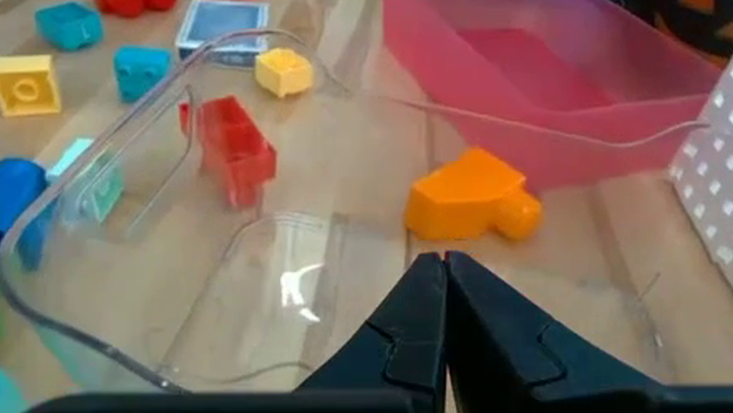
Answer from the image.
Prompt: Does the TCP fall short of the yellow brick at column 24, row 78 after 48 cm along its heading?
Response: no

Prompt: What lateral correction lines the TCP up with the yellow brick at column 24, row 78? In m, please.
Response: left by 0.244

